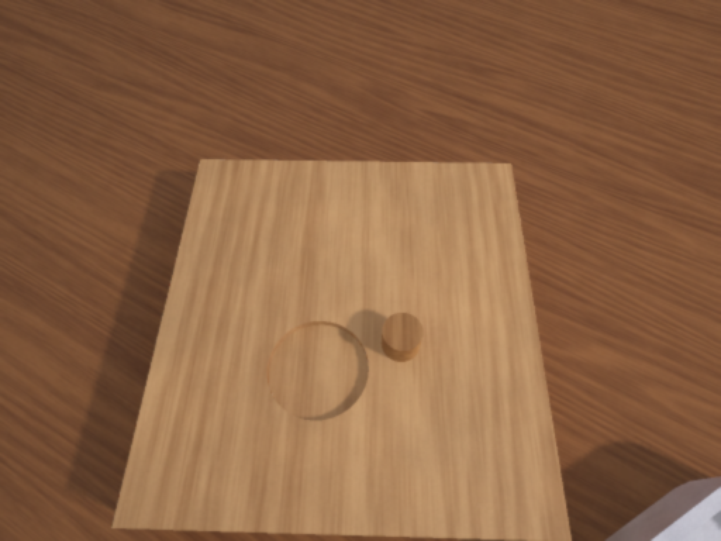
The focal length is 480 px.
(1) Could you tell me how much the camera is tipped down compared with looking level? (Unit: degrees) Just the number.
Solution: 61
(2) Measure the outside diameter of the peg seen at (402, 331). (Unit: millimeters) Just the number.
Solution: 20
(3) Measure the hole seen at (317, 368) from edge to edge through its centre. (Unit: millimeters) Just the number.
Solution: 52
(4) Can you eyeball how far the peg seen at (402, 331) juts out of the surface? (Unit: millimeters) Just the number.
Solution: 17
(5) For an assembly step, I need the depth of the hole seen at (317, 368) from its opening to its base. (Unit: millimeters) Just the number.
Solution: 5
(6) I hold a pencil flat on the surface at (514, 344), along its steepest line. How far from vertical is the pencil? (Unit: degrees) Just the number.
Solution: 90
